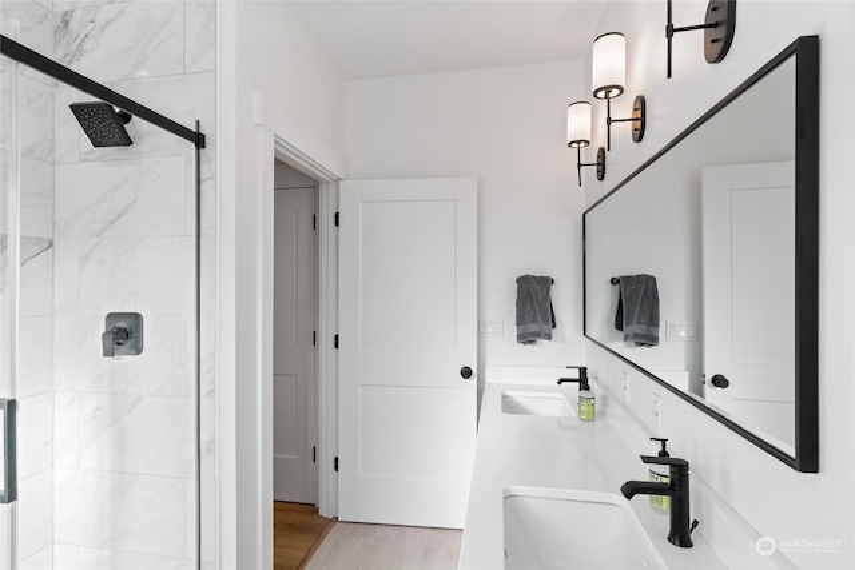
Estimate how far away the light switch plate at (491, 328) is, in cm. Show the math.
Edges: (478, 328), (504, 328)
Actual size ≈ 15.3 cm
Size in the image = 504 − 478 = 26 px
Focal length ≈ 440 px
Distance = focal length × actual size ÷ size in the image = 440 × 15.3 ÷ 26 = 258.9 cm
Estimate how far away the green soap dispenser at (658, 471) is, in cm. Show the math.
Edges: (659, 437), (659, 512)
Actual size ≈ 18.1 cm
Size in the image = 512 − 437 = 75 px
Distance = focal length × actual size ÷ size in the image = 440 × 18.1 ÷ 75 = 106.2 cm
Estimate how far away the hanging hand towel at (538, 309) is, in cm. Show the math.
Edges: (535, 274), (535, 343)
Actual size ≈ 38.1 cm
Size in the image = 343 − 274 = 69 px
Distance = focal length × actual size ÷ size in the image = 440 × 38.1 ÷ 69 = 243.0 cm
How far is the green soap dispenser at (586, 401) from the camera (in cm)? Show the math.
Edges: (589, 385), (588, 421)
Actual size ≈ 14.8 cm
Size in the image = √((589 − 588)² + (421 − 385)²) = 36 px
Distance = focal length × actual size ÷ size in the image = 440 × 14.8 ÷ 36 = 180.9 cm
